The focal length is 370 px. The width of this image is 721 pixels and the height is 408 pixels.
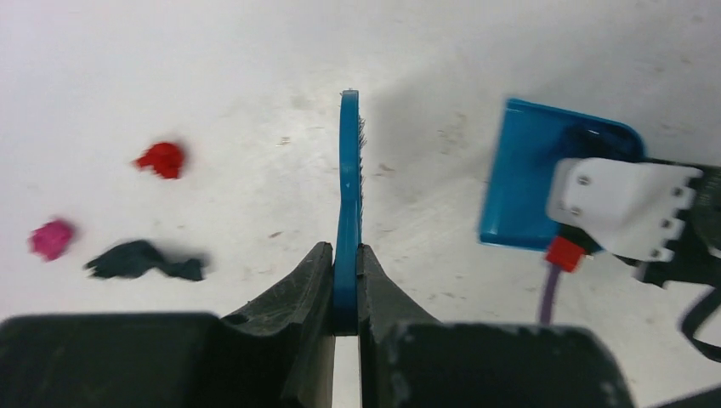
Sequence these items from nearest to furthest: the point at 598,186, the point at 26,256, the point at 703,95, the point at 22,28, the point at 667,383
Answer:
the point at 598,186, the point at 703,95, the point at 22,28, the point at 667,383, the point at 26,256

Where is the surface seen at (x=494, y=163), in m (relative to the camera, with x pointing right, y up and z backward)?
(0.121, 0.040, -0.326)

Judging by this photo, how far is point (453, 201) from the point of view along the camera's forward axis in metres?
0.339

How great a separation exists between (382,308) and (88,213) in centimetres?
41.4

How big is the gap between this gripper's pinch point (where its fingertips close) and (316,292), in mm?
60

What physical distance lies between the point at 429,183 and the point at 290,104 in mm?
144

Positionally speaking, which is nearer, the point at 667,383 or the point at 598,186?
the point at 598,186

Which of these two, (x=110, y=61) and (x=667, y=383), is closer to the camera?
(x=110, y=61)

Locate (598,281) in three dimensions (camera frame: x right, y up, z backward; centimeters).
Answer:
(22.8, -7.0, -34.7)

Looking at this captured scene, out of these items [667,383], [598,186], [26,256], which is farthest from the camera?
[26,256]

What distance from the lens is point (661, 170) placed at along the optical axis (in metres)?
0.208

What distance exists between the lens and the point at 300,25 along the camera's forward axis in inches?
12.23

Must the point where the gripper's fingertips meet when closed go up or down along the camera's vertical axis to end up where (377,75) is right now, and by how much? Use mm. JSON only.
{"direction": "up", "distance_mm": 131}

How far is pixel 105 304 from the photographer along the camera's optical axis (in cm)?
40.8

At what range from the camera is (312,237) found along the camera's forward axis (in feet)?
1.189

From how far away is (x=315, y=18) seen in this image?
12.12 inches

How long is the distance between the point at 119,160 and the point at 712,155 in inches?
21.17

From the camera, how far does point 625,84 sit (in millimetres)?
299

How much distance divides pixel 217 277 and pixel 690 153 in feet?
1.486

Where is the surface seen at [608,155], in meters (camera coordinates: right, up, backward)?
(0.208, 0.045, -0.303)

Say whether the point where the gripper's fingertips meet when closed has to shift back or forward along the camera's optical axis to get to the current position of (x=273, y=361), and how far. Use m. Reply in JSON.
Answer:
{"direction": "back", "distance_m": 0.102}

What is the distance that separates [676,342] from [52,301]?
0.663 m

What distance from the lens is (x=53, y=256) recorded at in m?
0.375

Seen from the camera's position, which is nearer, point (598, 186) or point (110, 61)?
point (598, 186)

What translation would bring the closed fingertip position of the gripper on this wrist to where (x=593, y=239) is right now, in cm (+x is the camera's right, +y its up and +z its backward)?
(14.8, -0.2, -7.3)

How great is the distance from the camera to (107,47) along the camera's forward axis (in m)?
0.331

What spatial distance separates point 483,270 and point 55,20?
0.457 m
